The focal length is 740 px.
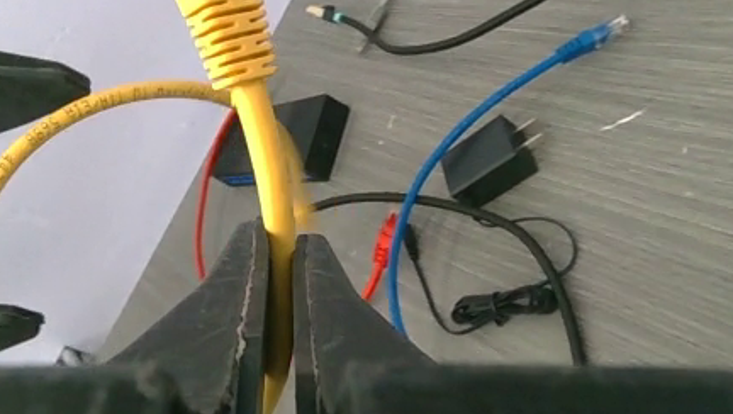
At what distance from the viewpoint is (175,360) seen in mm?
82

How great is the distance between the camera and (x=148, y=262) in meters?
0.74

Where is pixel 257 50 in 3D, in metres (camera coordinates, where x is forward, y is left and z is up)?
(0.122, 0.019, 0.027)

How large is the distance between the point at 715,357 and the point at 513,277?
0.382 ft

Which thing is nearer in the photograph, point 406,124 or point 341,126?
point 406,124

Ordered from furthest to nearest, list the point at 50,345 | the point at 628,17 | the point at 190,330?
1. the point at 50,345
2. the point at 628,17
3. the point at 190,330

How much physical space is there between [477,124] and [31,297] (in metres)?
0.52

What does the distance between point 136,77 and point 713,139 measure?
1.840 ft

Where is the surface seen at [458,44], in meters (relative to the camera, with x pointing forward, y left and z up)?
(0.530, -0.065, 0.117)

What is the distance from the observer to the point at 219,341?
0.289 ft

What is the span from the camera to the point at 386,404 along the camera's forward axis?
0.113 feet

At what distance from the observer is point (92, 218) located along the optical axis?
76.2cm

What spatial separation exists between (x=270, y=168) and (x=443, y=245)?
35.5cm

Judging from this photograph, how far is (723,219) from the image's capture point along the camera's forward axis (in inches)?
14.21

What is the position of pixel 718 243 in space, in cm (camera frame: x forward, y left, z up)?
(35.8, -16.2, -1.6)

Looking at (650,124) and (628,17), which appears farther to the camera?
(628,17)

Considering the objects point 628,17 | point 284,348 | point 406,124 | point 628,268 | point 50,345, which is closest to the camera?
point 284,348

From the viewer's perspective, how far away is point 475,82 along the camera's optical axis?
1.679 feet

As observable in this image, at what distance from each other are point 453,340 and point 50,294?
0.50m

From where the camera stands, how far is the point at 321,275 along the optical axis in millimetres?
115

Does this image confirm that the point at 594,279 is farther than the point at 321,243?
Yes

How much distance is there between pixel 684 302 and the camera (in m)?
0.36

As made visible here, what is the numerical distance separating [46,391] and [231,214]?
64.2cm
